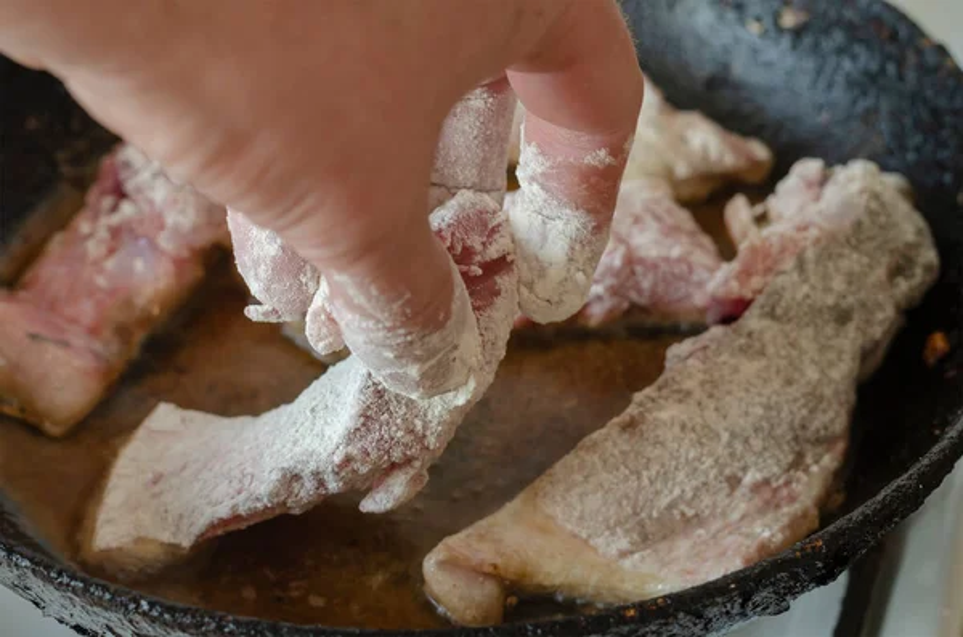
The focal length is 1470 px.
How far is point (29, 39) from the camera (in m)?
0.163
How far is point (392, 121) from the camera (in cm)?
18.5
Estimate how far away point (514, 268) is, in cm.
24.2
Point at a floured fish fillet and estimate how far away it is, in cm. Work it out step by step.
Position in the image: (713, 422)
Opposite edges: (458, 620), (925, 225)
Size in the image = √((925 − 458)² + (620 − 225)²) = 612 px
Physical size ≈ 12.0 cm
Depth = focal length × physical size / size in the image = 1470 × 12.0 / 612 = 28.8 cm
